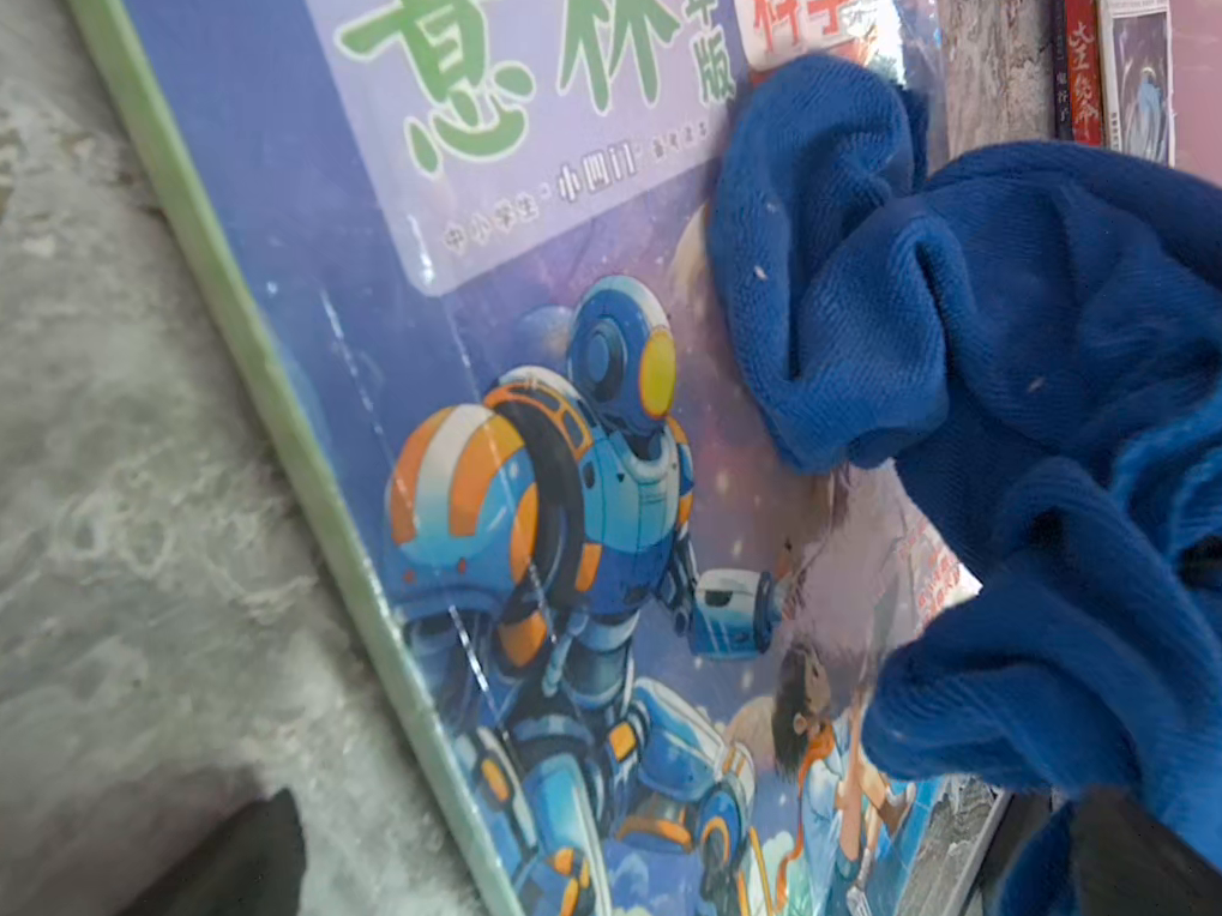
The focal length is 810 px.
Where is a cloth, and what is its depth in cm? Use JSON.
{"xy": [1107, 362], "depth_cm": 16.2}
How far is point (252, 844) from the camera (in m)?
0.09
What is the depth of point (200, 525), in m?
0.09
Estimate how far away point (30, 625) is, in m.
0.08
